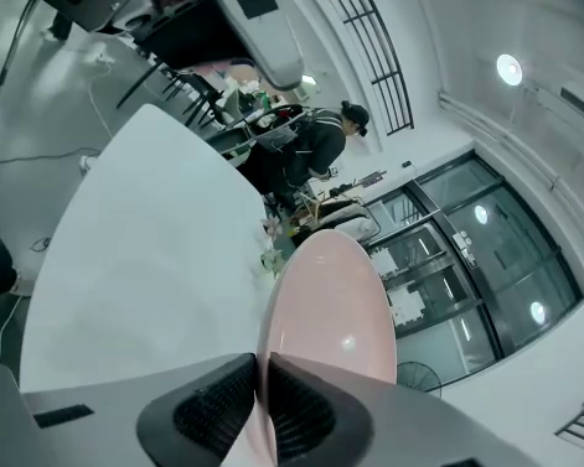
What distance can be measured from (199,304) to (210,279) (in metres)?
0.07

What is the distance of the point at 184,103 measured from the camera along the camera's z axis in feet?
8.24

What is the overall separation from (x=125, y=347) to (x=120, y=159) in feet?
1.20

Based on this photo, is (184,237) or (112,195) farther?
(184,237)

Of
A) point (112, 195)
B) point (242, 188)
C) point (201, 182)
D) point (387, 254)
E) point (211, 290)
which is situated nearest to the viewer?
point (112, 195)

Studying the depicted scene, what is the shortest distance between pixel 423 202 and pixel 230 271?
4.44 metres

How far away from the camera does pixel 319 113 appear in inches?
47.96

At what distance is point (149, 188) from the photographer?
1.076ft

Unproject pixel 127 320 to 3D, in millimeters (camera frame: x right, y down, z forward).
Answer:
(-228, 115, 182)

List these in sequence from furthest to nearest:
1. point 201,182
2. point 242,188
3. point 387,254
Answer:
point 387,254
point 242,188
point 201,182

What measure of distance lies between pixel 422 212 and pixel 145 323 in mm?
4571

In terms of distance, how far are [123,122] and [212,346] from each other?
2.10 metres

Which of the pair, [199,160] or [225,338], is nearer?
[225,338]

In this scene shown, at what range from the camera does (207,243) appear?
41.6cm

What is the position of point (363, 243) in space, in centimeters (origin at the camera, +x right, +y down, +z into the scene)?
(148.1, 18.0, 382.8)

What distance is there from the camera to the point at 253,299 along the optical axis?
466 millimetres

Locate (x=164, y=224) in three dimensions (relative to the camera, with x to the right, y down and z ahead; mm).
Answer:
(-253, -24, 325)

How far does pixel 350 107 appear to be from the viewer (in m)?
1.27

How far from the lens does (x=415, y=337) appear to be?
2.61 metres

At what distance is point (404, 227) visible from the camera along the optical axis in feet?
11.80

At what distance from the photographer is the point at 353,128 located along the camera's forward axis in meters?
1.33

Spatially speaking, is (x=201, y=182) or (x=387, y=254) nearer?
(x=201, y=182)

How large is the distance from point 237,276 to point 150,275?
0.23 metres
